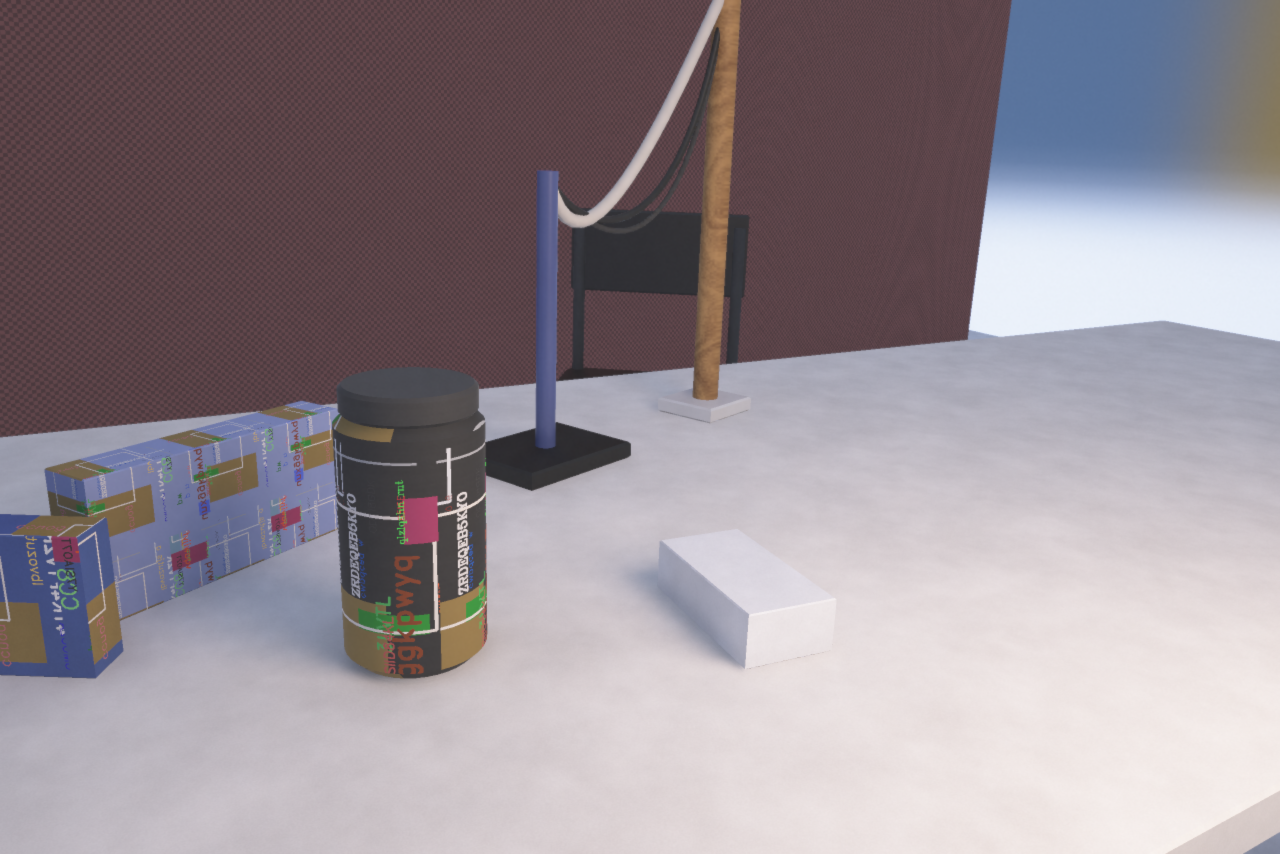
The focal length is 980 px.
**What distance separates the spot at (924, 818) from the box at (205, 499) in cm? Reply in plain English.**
The actual distance between the spot at (924, 818) and the box at (205, 499) is close to 43.2 cm.

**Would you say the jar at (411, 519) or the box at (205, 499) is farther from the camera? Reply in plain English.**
Of the jar at (411, 519) and the box at (205, 499), the more distant from the viewpoint is the box.

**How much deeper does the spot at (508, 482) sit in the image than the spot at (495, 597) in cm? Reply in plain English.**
Depth-wise, the spot at (508, 482) exceeds the spot at (495, 597) by 19.4 cm.

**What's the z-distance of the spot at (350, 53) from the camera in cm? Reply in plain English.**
From the lens, the spot at (350, 53) is about 290.0 cm away.

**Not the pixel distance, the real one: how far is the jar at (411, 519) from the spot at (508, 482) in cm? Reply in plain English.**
Between the jar at (411, 519) and the spot at (508, 482), the distance is 31.5 cm.

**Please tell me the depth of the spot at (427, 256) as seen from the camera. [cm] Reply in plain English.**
The photo places the spot at (427, 256) at a depth of 321.1 cm.

